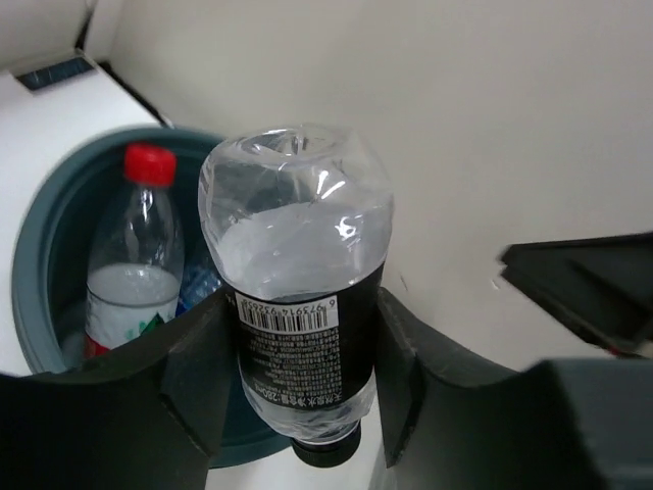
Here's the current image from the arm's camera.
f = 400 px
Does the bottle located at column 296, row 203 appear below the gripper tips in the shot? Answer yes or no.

No.

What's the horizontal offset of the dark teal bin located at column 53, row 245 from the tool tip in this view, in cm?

For the dark teal bin located at column 53, row 245: 13.9 centimeters left.

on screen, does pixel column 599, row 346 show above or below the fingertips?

In the frame, pixel column 599, row 346 is below the fingertips.

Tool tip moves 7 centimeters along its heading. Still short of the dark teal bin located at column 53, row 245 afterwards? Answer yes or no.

No.

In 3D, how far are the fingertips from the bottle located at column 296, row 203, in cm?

4.8 centimeters, roughly.

